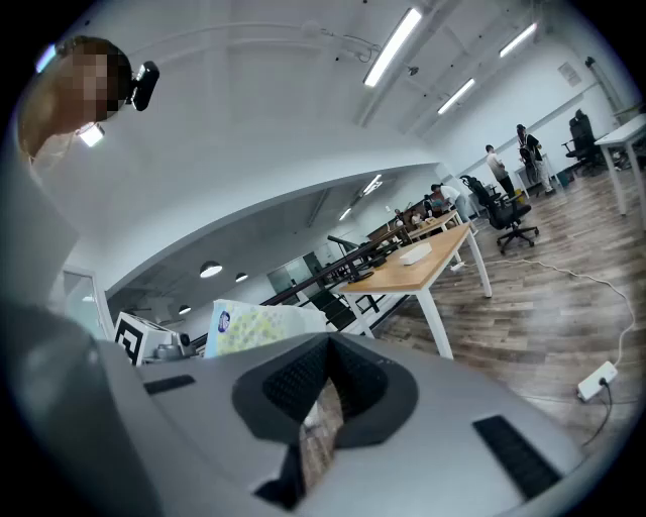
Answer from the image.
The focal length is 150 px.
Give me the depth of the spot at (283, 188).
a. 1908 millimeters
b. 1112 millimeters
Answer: a. 1908 millimeters
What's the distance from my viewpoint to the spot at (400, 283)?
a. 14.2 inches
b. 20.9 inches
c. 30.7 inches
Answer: c. 30.7 inches
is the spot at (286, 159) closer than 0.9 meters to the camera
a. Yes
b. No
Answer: b. No
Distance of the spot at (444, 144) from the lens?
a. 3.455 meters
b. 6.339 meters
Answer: a. 3.455 meters
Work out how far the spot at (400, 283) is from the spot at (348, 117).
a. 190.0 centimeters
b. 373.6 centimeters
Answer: b. 373.6 centimeters
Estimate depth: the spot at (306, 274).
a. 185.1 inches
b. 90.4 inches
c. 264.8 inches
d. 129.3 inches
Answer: c. 264.8 inches
